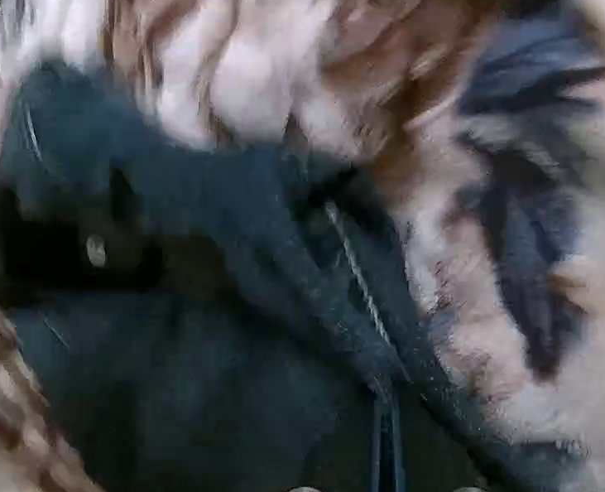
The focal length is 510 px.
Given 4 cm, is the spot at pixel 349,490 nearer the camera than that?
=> No
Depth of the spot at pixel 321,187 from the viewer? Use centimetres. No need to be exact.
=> About 17 cm
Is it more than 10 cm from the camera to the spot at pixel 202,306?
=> Yes
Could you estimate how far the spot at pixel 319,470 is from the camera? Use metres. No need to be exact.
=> About 0.09 m
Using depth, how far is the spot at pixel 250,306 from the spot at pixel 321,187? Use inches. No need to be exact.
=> About 2 in
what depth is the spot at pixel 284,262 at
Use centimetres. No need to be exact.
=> About 16 cm
